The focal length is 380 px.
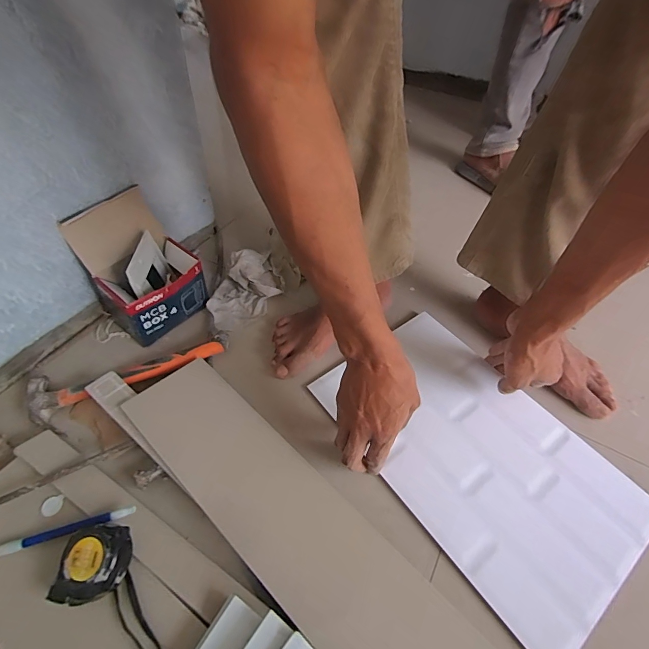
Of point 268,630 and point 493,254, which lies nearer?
point 268,630

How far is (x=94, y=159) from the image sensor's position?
0.505 metres

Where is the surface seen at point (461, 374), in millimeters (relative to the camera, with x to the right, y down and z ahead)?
(208, 75, 578)

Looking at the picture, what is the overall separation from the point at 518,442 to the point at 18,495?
59.9 centimetres

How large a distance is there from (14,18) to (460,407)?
2.229 ft

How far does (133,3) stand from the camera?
47.4cm

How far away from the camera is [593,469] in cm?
49.7

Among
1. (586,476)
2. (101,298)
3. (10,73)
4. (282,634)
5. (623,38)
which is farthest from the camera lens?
(101,298)

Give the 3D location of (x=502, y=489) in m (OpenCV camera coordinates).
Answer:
(0.221, 0.205, 0.474)

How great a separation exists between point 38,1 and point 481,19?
131.1 cm

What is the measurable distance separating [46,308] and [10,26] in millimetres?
325

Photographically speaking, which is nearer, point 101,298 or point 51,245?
point 51,245

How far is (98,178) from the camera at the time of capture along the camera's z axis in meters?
0.518

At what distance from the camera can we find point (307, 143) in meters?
0.277

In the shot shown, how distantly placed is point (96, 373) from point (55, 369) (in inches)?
2.18

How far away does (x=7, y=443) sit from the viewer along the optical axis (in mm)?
479

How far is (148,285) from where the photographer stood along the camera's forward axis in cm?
57.1

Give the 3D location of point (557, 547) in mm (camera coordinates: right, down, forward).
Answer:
(267, 256, 437)

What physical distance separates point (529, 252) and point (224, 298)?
1.566ft

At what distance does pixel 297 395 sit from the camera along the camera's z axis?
555 millimetres

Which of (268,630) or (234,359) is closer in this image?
(268,630)

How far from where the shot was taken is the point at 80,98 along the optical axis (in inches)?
18.17

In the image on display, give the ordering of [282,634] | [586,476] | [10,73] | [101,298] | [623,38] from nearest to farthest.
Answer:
[282,634]
[623,38]
[10,73]
[586,476]
[101,298]
